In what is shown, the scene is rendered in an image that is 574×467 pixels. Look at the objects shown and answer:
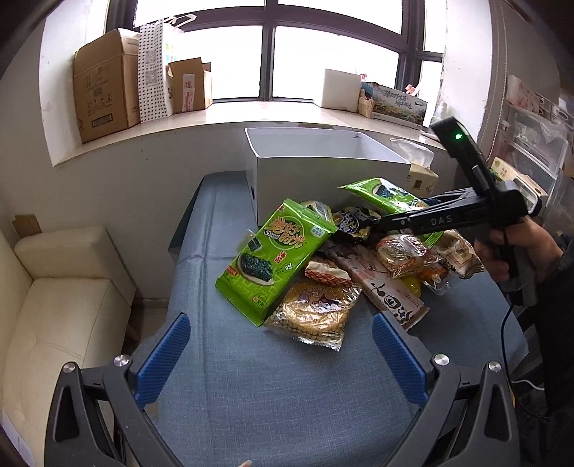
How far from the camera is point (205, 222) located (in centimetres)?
36.9

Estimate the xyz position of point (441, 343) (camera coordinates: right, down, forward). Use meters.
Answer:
(0.209, 0.125, 0.216)

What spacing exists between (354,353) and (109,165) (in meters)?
0.690

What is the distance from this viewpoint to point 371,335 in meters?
0.231

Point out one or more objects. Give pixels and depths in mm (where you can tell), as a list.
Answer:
- gold biscuit packet (315, 312): 228 mm
- cream sofa (53, 309)
- blue table (258, 380): 190 mm
- open white box (323, 179): 330 mm

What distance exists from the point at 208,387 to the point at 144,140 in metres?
0.546

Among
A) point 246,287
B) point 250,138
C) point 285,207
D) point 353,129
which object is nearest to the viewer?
point 246,287

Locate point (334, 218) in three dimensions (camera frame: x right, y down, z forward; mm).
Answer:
(80, -47, 332)

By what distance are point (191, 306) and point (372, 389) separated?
228mm

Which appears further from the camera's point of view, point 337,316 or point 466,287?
point 466,287

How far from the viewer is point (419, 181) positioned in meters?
0.462

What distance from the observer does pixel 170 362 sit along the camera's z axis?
84 mm

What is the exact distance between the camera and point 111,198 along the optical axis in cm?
49.9

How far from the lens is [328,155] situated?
0.512m

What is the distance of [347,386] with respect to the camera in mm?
187

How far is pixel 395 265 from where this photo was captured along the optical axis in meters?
0.252

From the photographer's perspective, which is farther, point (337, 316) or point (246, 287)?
point (246, 287)

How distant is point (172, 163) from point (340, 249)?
46.0cm
